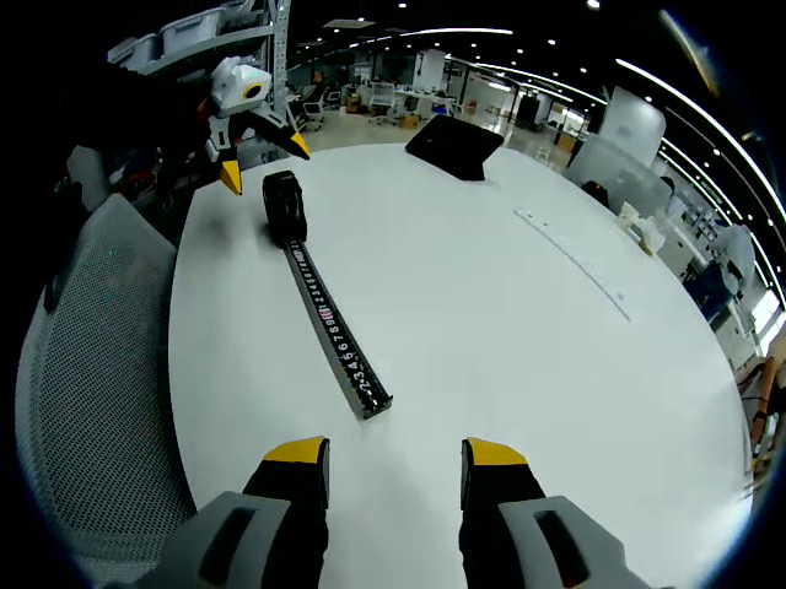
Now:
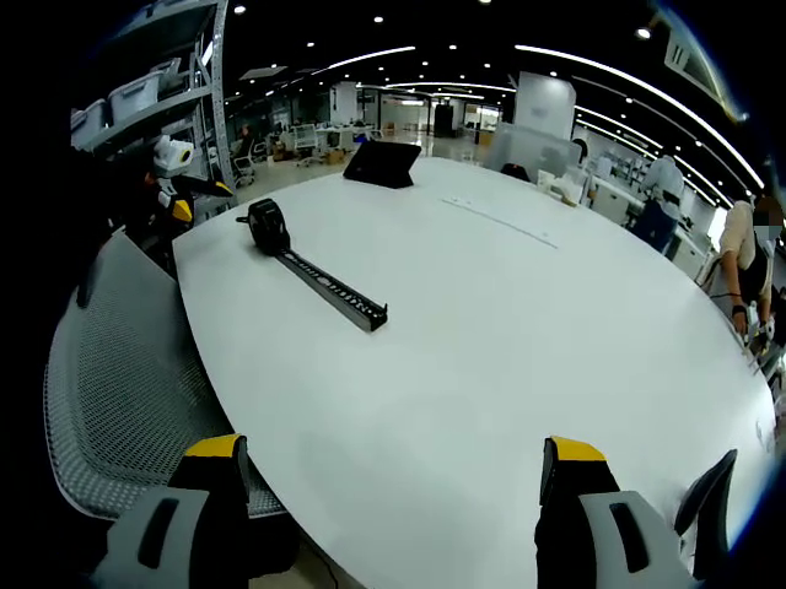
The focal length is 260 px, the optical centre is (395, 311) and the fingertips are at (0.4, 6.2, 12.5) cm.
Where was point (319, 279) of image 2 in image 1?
[322, 309]
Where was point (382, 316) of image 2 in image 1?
[384, 405]
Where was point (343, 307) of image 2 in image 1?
[337, 368]
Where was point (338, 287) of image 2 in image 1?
[340, 333]
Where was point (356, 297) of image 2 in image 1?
[359, 360]
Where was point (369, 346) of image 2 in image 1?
[354, 439]
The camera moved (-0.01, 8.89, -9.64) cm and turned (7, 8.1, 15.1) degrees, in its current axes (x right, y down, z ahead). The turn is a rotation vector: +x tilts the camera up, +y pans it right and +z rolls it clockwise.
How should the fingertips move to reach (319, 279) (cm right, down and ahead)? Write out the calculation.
In image 1: (322, 309)
Lens distortion: small
Without the rotation = (322, 309) rotated by (-7, -8.1, -15.1) degrees = (286, 367)
Disparity in y = 367 - 279 = 88 px
Pixels from centre = 367 - 311 = 56 px
Depth = (focal length * move down - pixels from centre * move ahead) / disparity = (260 * 8.89 - 56 * (-9.64)) / 88 = (2311.4 - (-539.84)) / 88 = 2851.24 / 88 = 32.4 cm
Right of the camera: about -9.7 cm
Down from the camera: about -4.2 cm
From the fingertips = (right, down, depth) - fingertips = (-9.7, -4.2, 32.4) - (0.4, 6.2, 12.5) = (-10.1, -10.4, 19.9) cm
Between the fingers? no
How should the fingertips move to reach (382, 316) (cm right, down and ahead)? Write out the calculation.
In image 1: (384, 405)
Lens distortion: small
Without the rotation = (384, 405) rotated by (-7, -8.1, -15.1) degrees = (377, 448)
Disparity in y = 448 - 316 = 132 px
Pixels from centre = 448 - 311 = 137 px
Depth = (focal length * move down - pixels from centre * move ahead) / disparity = (260 * 8.89 - 137 * (-9.64)) / 132 = (2311.4 - (-1320.68)) / 132 = 3632.08 / 132 = 27.5 cm
Right of the camera = (x - centre x) * depth / focal length = (382 - 395) * 27.5 / 260 = -1.4 cm
Down from the camera = (y - centre y) * depth / focal length = (316 - 311) * 27.5 / 260 = 0.5 cm
From the fingertips = (right, down, depth) - fingertips = (-1.4, 0.5, 27.5) - (0.4, 6.2, 12.5) = (-1.8, -5.7, 15.0) cm
Between the fingers? no
